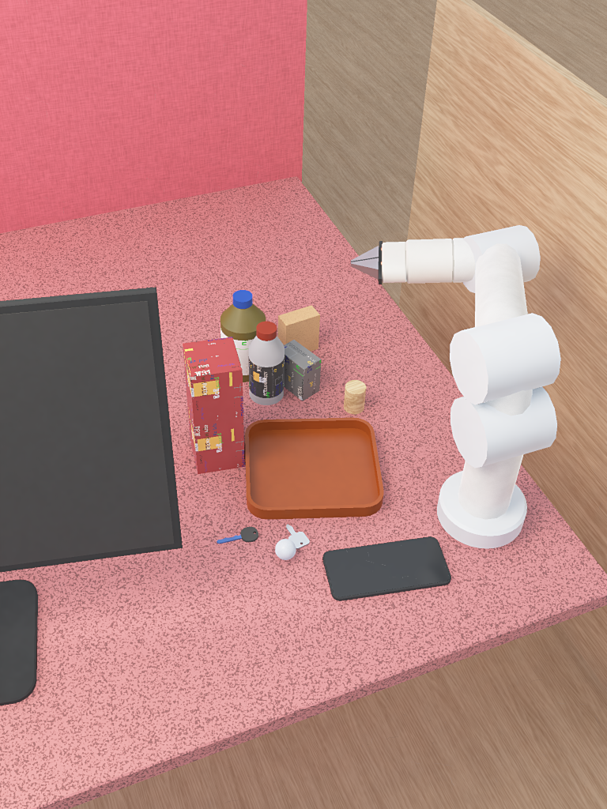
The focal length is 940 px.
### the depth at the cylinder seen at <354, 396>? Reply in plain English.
Looks like 141 cm.

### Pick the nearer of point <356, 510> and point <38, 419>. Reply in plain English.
Point <38, 419> sits closer.

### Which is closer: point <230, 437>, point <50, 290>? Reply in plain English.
Pretty sure it's point <230, 437>.

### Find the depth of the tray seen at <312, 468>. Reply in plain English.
Estimated at 135 cm.

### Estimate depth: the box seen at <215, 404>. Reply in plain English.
That's 125 cm.

